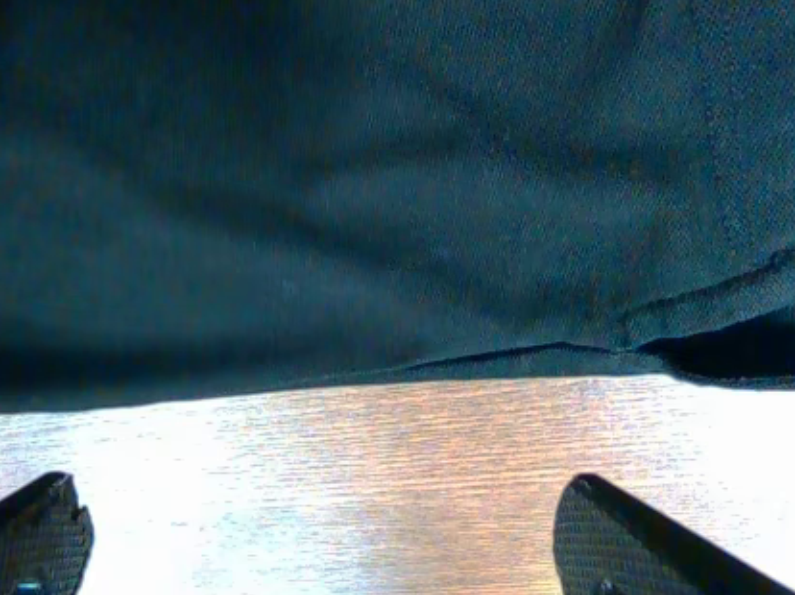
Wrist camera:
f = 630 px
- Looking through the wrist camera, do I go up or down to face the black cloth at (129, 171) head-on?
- up
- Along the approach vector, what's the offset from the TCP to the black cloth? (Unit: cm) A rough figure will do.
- 10 cm
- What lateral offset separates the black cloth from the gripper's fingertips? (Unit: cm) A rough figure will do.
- left: 5 cm
